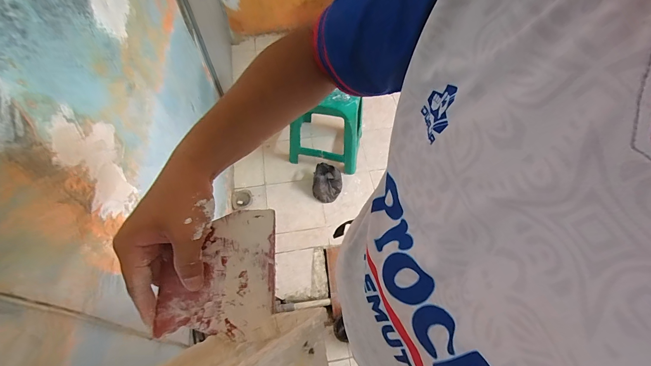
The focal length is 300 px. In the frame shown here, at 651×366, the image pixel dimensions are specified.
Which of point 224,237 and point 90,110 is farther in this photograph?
point 90,110

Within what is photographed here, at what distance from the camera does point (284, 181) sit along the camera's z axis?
1.68 metres

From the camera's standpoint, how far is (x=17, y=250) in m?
0.41

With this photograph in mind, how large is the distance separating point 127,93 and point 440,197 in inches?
32.40

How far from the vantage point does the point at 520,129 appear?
17.4 cm

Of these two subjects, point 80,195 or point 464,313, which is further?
point 80,195

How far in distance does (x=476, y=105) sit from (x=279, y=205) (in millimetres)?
1478

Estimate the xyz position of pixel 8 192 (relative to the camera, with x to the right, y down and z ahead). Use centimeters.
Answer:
(-43.2, 1.3, 41.0)

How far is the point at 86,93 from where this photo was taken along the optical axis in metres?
0.60

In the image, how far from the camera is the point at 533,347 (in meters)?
0.18

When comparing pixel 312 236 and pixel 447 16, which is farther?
pixel 312 236

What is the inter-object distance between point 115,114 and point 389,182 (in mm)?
681

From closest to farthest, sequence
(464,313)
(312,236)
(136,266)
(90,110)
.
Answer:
(464,313) → (136,266) → (90,110) → (312,236)

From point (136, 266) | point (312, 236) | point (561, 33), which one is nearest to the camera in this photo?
point (561, 33)

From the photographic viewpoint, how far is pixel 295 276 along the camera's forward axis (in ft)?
4.59

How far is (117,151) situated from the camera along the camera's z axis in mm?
671

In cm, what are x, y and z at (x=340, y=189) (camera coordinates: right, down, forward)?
(8.2, 3.7, 162.9)

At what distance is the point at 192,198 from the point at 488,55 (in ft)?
0.82

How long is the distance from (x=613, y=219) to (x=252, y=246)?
10.67 inches

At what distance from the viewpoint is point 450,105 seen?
221 mm

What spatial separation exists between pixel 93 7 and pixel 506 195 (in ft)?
2.85

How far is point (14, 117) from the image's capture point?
430mm

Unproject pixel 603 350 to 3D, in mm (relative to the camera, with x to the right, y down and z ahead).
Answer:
(137, 83, 148)
